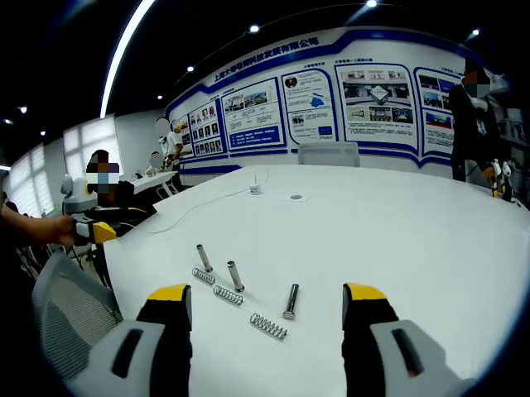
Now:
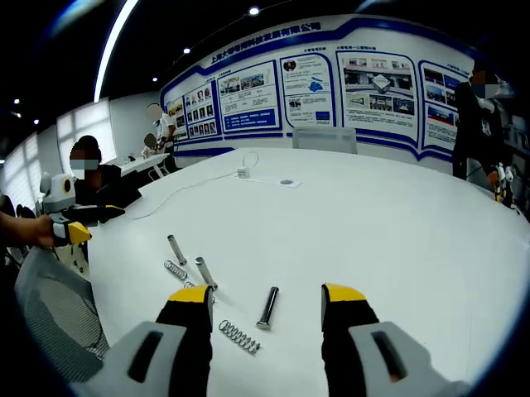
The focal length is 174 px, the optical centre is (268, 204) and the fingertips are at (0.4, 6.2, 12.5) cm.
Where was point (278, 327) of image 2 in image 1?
[301, 317]
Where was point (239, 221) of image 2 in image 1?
[258, 232]
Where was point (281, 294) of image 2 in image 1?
[301, 290]
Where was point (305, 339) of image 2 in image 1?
[324, 327]
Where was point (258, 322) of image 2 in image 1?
[284, 312]
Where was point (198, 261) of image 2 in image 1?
[230, 264]
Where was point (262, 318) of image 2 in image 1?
[287, 310]
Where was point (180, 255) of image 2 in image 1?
[206, 263]
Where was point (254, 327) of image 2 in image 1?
[280, 317]
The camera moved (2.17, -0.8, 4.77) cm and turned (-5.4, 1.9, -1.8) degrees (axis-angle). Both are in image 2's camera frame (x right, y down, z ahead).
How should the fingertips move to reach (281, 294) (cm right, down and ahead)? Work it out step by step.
In image 1: (301, 290)
Lens distortion: too large to triangulate
Estimated depth ≈ 20.6 cm
Right of the camera ≈ 1.7 cm
Down from the camera ≈ 11.8 cm
From the fingertips = (right, down, depth) - fingertips = (1.7, 11.8, 20.6) - (0.4, 6.2, 12.5) = (1.3, 5.6, 8.1) cm
Between the fingers? no
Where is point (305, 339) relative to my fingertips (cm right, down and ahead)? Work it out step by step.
In image 1: (324, 327)
Lens distortion: too large to triangulate
Estimated depth ≈ 14.5 cm
Right of the camera ≈ 4.0 cm
Down from the camera ≈ 14.8 cm
From the fingertips = (right, down, depth) - fingertips = (4.0, 14.8, 14.5) - (0.4, 6.2, 12.5) = (3.6, 8.6, 2.0) cm
Between the fingers? no
